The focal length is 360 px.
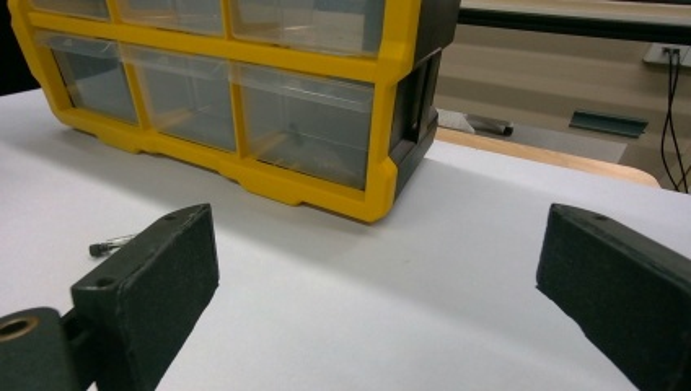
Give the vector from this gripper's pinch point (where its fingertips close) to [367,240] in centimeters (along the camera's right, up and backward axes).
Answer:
(0.8, -2.6, -14.5)

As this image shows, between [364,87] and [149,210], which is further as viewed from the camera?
[149,210]

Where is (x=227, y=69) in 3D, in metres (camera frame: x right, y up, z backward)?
(-0.086, 0.093, -0.260)

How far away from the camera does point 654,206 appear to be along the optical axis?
309 mm

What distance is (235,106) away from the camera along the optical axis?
27.8cm

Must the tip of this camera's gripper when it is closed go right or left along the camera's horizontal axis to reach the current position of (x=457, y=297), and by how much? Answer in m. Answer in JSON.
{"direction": "right", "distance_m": 0.059}

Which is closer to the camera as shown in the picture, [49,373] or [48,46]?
[49,373]

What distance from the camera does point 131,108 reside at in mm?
349

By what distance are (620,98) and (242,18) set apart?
1333 millimetres

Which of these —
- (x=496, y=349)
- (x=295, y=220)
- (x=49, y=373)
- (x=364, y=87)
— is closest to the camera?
(x=49, y=373)

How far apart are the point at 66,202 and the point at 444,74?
4.306ft

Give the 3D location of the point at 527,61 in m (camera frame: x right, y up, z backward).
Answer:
(0.624, 0.459, -1.205)

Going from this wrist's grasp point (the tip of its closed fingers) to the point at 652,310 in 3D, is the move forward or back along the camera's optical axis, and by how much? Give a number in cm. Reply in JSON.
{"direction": "back", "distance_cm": 5.1}

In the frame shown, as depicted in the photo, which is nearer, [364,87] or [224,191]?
[364,87]

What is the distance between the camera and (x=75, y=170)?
0.33 m

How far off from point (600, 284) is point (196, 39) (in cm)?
28.6

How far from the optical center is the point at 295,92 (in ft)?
0.78

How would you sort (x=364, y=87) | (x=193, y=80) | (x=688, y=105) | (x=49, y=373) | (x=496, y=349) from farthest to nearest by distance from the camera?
(x=688, y=105)
(x=193, y=80)
(x=364, y=87)
(x=496, y=349)
(x=49, y=373)

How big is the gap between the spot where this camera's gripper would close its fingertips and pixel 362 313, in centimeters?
10.9

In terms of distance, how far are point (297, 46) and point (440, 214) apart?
167mm

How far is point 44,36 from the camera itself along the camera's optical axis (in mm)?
338

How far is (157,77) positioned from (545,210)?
35.6 cm

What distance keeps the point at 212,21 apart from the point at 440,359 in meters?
0.27

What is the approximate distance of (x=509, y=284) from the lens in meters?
0.23

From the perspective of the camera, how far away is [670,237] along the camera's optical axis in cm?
27.1

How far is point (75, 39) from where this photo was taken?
32.2 cm

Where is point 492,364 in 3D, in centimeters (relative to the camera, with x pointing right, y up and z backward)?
(7.5, -8.6, -17.8)
